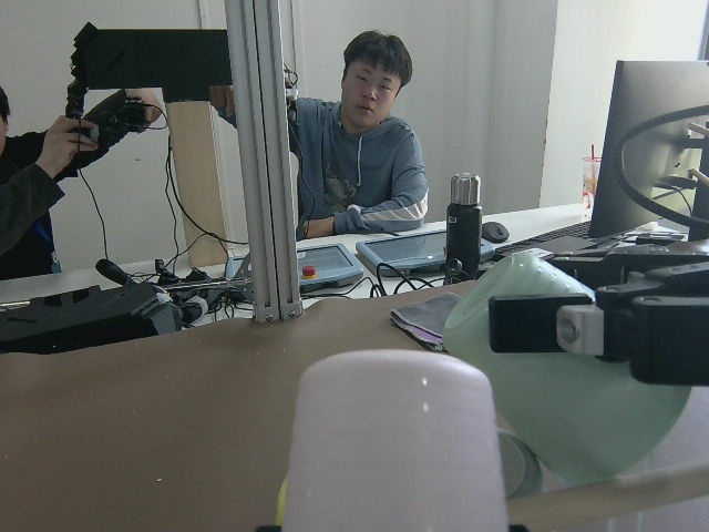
> Which is farther away in this picture, point (627, 87) or point (290, 214)? Answer in a sentence.
The farther one is point (627, 87).
> Estimate the camera's range to point (199, 149). Tell me briefly.
Somewhere near 120.5 centimeters.
> Please tell me the depth of point (194, 176) as seen from the camera. Tell me briefly.
Roughly 122.1 centimeters.
> depth of point (178, 121)
Answer in a sentence.
I'd estimate 117.6 centimeters.
> Okay, point (225, 261) versus point (647, 110): which one's closer to the camera? Answer in a sentence.
Point (647, 110) sits closer.
